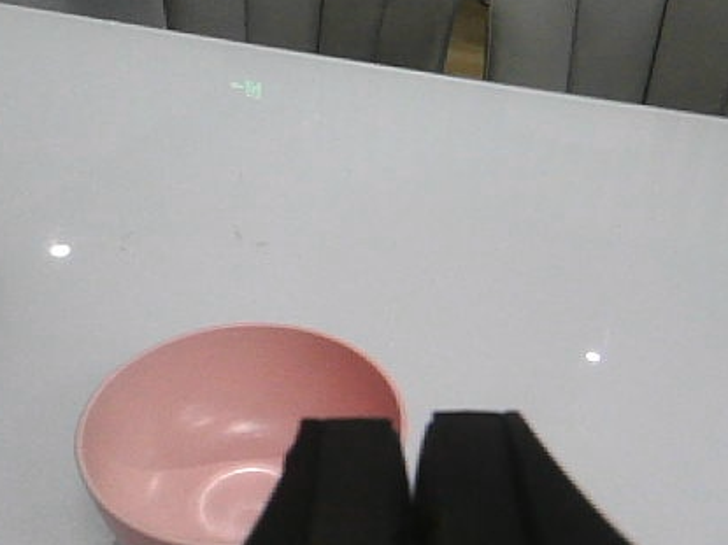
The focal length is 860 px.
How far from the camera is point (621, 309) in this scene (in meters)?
0.566

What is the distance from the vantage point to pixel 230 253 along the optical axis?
59.4 centimetres

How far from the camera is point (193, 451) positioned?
16.24 inches

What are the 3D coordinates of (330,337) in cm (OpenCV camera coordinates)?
(-1.6, 3.2, 42.8)

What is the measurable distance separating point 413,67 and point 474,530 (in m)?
1.294

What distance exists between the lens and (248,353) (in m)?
0.428

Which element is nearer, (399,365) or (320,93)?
(399,365)

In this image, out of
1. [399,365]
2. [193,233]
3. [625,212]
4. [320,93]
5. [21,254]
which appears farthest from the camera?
[320,93]

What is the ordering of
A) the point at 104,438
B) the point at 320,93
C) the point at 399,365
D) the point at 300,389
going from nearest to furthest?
the point at 104,438
the point at 300,389
the point at 399,365
the point at 320,93

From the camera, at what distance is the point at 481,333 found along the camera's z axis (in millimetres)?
534

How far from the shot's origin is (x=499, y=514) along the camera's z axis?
0.096 metres

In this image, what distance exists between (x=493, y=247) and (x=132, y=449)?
318 millimetres

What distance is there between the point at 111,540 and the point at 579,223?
0.418 metres

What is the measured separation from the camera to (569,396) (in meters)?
0.490

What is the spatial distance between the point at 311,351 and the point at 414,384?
0.085 meters

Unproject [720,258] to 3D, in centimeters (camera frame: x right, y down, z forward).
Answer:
(26.2, -1.0, 63.1)

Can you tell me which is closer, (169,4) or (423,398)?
(423,398)

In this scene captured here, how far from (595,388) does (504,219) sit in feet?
0.641

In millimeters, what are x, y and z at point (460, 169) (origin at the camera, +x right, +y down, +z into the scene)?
(82, -88, 727)

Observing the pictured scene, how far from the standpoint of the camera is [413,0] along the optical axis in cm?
131.7

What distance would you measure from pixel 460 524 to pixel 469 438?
0.057 ft

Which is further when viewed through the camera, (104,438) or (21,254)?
(21,254)

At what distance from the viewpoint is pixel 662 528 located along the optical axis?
0.413 metres
